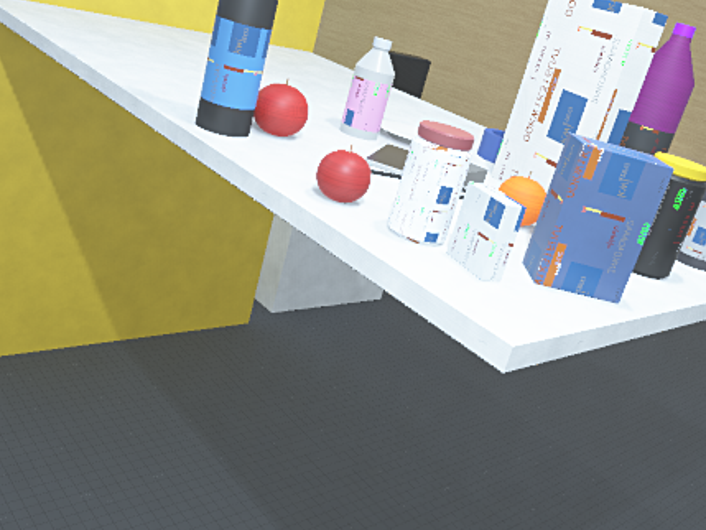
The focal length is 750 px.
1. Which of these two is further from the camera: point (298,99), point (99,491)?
Point (99,491)
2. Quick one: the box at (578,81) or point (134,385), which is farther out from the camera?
Point (134,385)
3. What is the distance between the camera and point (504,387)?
~2.58 m
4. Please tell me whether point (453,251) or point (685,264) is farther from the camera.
Point (685,264)
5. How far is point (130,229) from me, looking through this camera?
~2.10 m
